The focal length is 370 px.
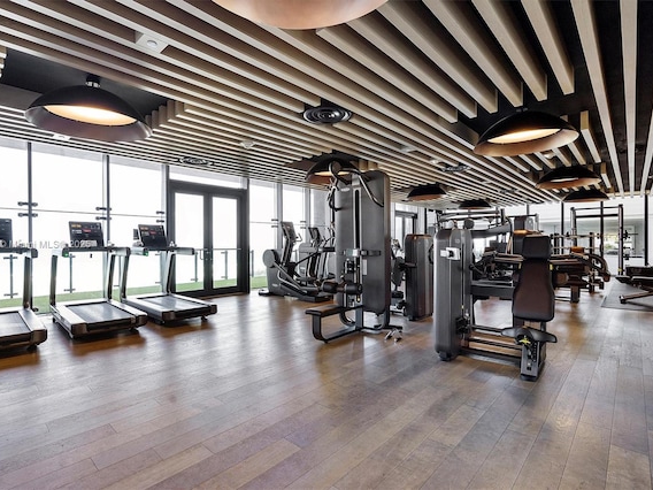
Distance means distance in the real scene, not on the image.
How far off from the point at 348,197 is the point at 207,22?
9.71ft

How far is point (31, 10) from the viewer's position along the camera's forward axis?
8.86 ft

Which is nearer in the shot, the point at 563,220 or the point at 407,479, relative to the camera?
the point at 407,479

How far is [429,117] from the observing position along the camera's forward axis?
16.6 feet

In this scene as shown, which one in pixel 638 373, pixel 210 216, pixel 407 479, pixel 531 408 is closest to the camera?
pixel 407 479

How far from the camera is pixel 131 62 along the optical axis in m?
3.48

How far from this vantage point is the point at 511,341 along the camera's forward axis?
451 cm

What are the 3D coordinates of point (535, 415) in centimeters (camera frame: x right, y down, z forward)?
(149, 122, 272)

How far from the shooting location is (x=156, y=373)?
138 inches

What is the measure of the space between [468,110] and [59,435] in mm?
5198

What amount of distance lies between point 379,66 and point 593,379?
350cm

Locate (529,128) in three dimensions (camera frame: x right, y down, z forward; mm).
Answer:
(1872, -1080, 3503)

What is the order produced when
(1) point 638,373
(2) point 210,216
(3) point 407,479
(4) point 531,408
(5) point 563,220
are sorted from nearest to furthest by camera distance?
(3) point 407,479 < (4) point 531,408 < (1) point 638,373 < (2) point 210,216 < (5) point 563,220

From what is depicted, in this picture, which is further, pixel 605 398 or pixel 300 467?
pixel 605 398

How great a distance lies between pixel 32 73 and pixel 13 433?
395cm

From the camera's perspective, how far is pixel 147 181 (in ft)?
26.2

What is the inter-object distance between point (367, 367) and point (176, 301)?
402 centimetres

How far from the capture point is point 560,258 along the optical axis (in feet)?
14.4

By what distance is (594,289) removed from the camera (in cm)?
987

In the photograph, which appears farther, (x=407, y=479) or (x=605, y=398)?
(x=605, y=398)

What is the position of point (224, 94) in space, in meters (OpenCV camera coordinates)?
(-1.17, -1.72, 4.19)

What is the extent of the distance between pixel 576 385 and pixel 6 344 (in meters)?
5.74

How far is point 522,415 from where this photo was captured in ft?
8.90
